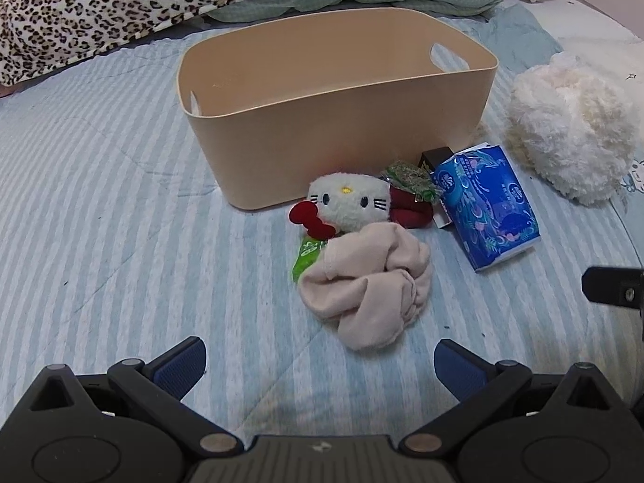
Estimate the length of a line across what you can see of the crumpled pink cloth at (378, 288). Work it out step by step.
Physical size ≈ 7.7 cm
Edge pixels: (327, 241), (413, 321)
Apparent size = √((413 - 327)² + (321 - 241)²) = 117 px
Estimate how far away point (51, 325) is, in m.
0.251
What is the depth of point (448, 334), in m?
0.247
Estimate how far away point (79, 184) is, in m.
0.342
